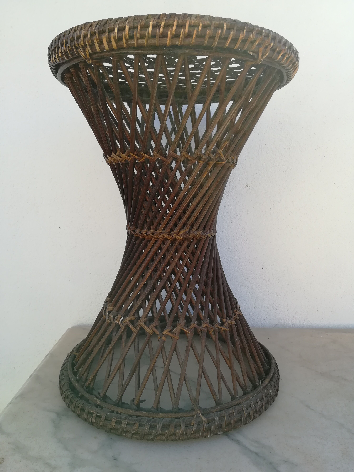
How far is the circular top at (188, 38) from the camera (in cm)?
48.3
